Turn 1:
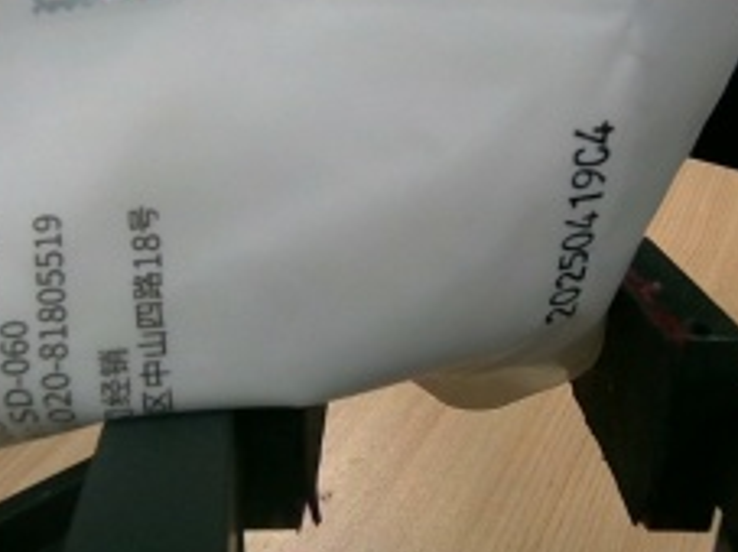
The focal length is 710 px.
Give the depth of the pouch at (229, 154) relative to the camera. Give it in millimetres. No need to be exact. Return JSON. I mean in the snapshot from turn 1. {"result_mm": 56}
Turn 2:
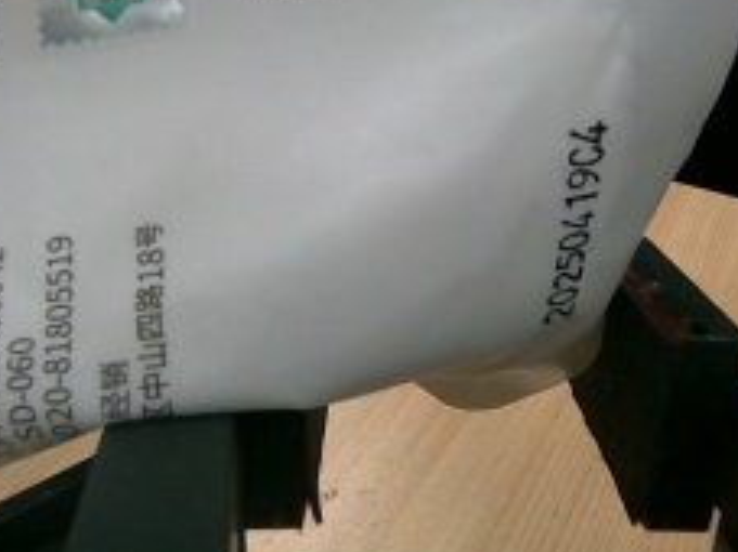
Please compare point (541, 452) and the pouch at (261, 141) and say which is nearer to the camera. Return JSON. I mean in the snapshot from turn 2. {"result": "pouch at (261, 141)"}
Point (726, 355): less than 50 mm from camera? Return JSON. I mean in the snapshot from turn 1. {"result": false}
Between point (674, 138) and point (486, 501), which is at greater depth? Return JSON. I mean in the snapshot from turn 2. {"result": "point (486, 501)"}
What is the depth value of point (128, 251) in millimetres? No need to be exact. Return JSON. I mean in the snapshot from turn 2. {"result_mm": 57}
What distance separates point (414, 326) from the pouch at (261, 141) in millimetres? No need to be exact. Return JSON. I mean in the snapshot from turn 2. {"result_mm": 20}
